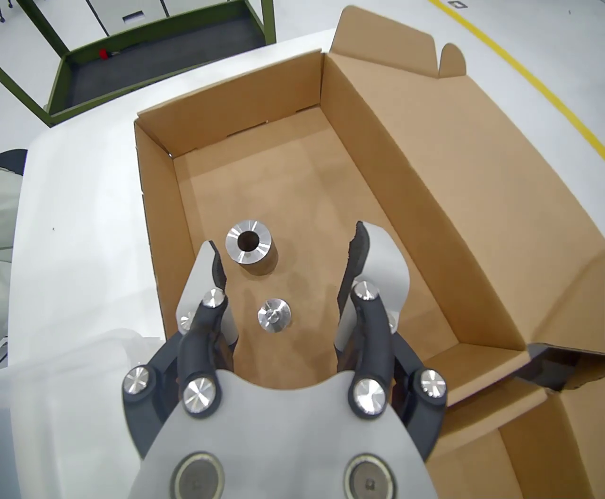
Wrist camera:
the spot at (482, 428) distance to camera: 4.5 in
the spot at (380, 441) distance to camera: 2.0 in
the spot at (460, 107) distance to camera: 11.0 in
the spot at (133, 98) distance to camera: 13.3 in
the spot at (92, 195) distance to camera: 11.0 in
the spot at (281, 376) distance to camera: 7.5 in
